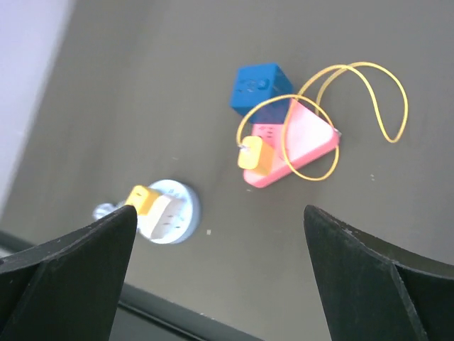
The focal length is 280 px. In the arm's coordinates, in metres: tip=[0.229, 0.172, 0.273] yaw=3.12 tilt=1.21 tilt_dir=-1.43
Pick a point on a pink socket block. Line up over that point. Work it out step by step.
Pink socket block: pixel (306, 138)
Going straight down, the gripper lands at: (298, 240)
Gap right in the image: about 0.027 m
Gap up in the image: about 0.126 m
Image right, in the arm's axes = (cos(yaw), sin(yaw)) = (cos(3.12), sin(3.12)) = (-1.000, 0.022)
Image up, in the arm's axes = (-sin(yaw), cos(yaw)) = (-0.022, -1.000)
Move = gap right * image right + gap up * image up = 0.027 * (-1.000, 0.022) + 0.126 * (-0.022, -1.000) = (-0.030, -0.125) m
Goal = tip + move = (0.229, 0.172) + (-0.030, -0.125) = (0.199, 0.047) m
Length of the move = sqrt((-0.030)^2 + (-0.125)^2) = 0.129 m
Lined up already (within 0.02 m)? 0.129 >= 0.02, so no
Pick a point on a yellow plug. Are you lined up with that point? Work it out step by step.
Yellow plug: pixel (255, 155)
Going straight down, the gripper lands at: (298, 240)
Gap right in the image: about -0.035 m
Gap up in the image: about 0.100 m
Image right, in the arm's axes = (cos(yaw), sin(yaw)) = (cos(3.12), sin(3.12)) = (-1.000, 0.022)
Image up, in the arm's axes = (-sin(yaw), cos(yaw)) = (-0.022, -1.000)
Move = gap right * image right + gap up * image up = -0.035 * (-1.000, 0.022) + 0.100 * (-0.022, -1.000) = (0.033, -0.101) m
Goal = tip + move = (0.229, 0.172) + (0.033, -0.101) = (0.262, 0.071) m
Length of the move = sqrt(0.033^2 + (-0.101)^2) = 0.106 m
Lined up (within 0.02 m)? 0.106 >= 0.02, so no
